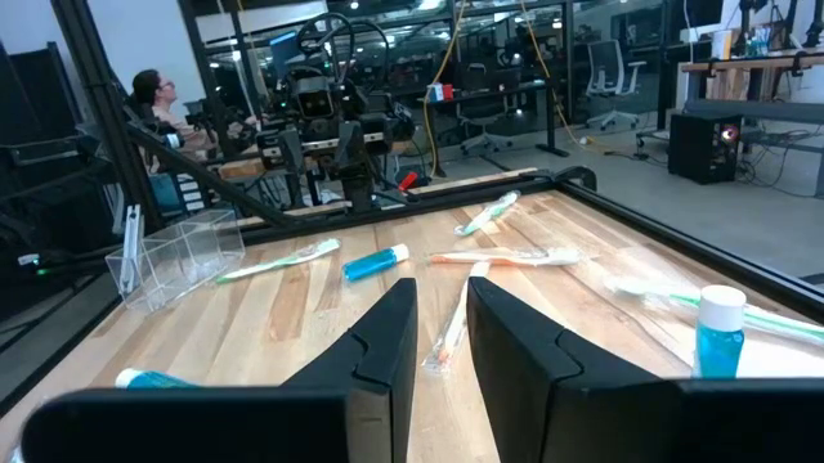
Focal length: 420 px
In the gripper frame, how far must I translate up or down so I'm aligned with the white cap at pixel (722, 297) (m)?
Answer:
Down: 0.070 metres
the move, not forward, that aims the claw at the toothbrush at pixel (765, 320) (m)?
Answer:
Right: 0.287 metres; down: 0.138 metres
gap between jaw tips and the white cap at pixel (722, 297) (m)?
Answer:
0.226 metres
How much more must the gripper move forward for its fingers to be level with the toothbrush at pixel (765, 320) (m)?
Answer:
0.205 metres
